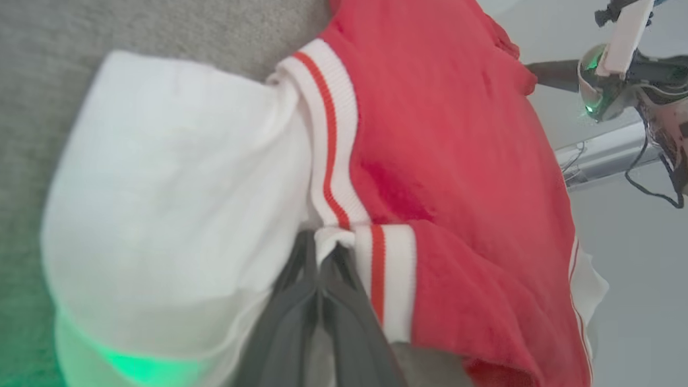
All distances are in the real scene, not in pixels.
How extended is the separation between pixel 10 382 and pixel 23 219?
0.096 ft

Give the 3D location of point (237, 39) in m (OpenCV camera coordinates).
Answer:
(-0.031, -0.045, 0.092)

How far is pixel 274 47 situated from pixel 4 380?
102 mm

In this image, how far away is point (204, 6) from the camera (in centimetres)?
8.6

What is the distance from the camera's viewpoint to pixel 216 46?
0.087 metres

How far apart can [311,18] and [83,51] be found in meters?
0.076

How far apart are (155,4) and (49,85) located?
34 mm

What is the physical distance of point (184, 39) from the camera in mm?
81

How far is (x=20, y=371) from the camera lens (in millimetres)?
52

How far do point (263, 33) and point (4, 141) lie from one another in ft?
0.234

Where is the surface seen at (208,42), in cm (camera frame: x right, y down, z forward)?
(-3.7, -4.2, 8.5)

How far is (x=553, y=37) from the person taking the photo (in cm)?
71.2

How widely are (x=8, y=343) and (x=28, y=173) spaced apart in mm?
31

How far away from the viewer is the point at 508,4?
60.8 centimetres

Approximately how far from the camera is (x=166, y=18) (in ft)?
0.257

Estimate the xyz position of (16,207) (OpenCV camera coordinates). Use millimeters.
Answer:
(-61, 3, 54)

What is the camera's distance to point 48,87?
6.0 cm

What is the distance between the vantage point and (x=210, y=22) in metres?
0.087
